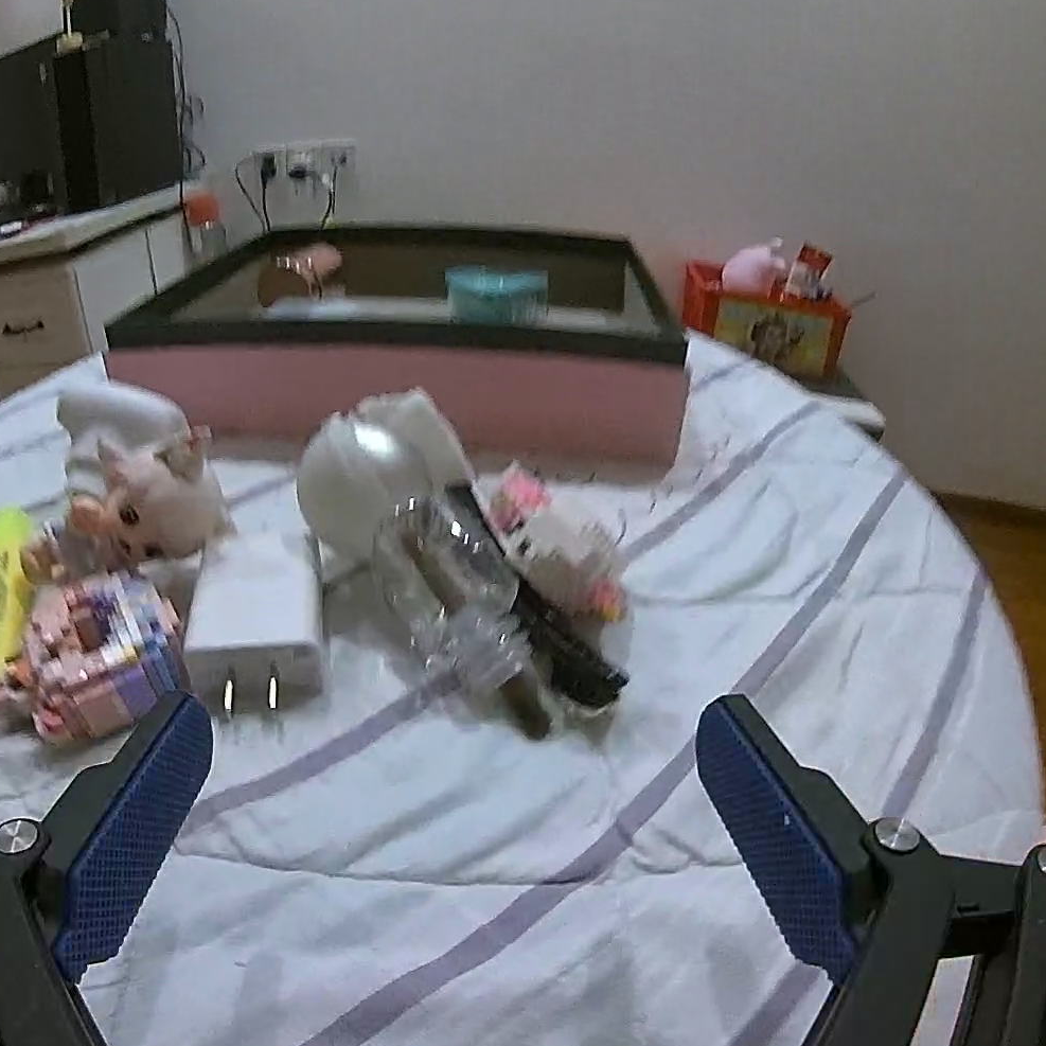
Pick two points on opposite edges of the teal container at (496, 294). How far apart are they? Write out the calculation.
Actual size ≈ 6.4 cm
Edges: (446, 295), (547, 295)
Size in pixels = 547 - 446 = 101 px
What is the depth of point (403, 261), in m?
0.465
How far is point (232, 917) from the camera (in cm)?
12.2
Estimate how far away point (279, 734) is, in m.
0.167
